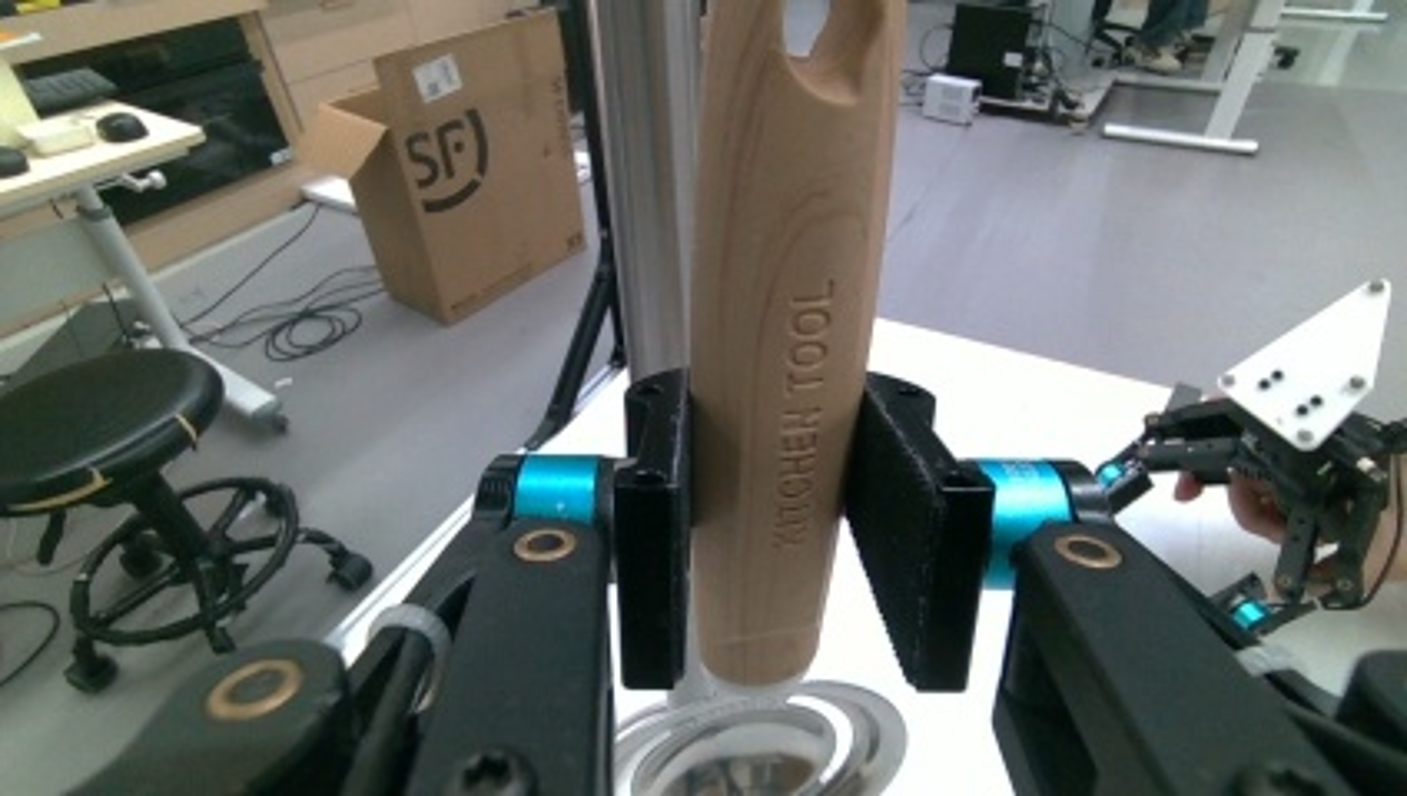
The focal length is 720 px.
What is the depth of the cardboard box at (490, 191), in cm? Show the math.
Physical size ≈ 65.4 cm
Endpoints: (409, 52), (538, 272)
Apparent size = √((538 − 409)² + (272 − 52)²) = 255 px
Distance from the camera = focal length × physical size ÷ apparent size = 720 × 65.4 ÷ 255 = 184.7 cm
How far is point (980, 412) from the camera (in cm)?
59.6
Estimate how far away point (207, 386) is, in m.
1.00
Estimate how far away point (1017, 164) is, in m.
2.59
